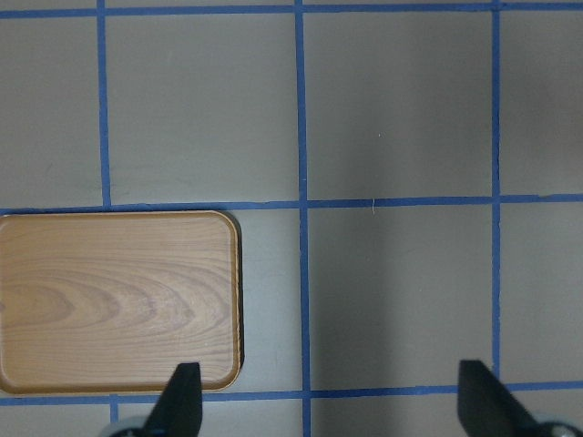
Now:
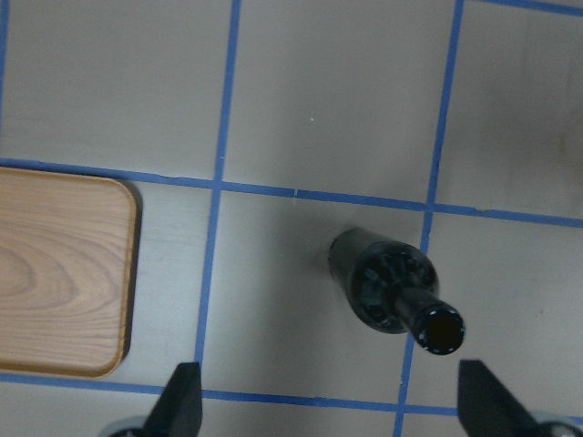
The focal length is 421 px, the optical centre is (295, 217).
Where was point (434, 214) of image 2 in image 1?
[501, 205]
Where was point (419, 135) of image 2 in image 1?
[477, 136]
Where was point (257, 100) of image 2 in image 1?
[329, 125]
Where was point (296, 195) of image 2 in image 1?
[374, 204]
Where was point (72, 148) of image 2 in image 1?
[175, 189]
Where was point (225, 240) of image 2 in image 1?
[316, 252]
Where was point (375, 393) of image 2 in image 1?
hidden
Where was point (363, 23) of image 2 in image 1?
[414, 45]
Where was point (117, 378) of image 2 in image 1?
[237, 388]
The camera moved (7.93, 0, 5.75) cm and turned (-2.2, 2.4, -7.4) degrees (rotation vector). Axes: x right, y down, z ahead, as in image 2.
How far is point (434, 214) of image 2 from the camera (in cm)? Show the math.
Match in image 1: (501, 205)
Lens distortion: small
With the camera's turn undone = (501, 205) rotated by (2.2, -2.4, 7.4) degrees = (481, 214)
Shift in x = 481 - 434 = 47 px
Pixels from centre = 481 - 295 = 186 px
Depth = (focal length · move right - pixels from centre · move ahead) / shift = (421 · 7.93 - 186 · 5.75) / 47 = (3338.53 - 1069.5) / 47 = 2269.03 / 47 = 48.3 cm
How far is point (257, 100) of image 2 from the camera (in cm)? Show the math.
Match in image 1: (329, 125)
Lens distortion: small
With the camera's turn undone = (329, 125) rotated by (2.2, -2.4, 7.4) degrees = (324, 112)
Shift in x = 324 - 257 = 67 px
Pixels from centre = 324 - 295 = 29 px
Depth = (focal length · move right - pixels from centre · move ahead) / shift = (421 · 7.93 - 29 · 5.75) / 67 = (3338.53 - 166.75) / 67 = 3171.78 / 67 = 47.3 cm
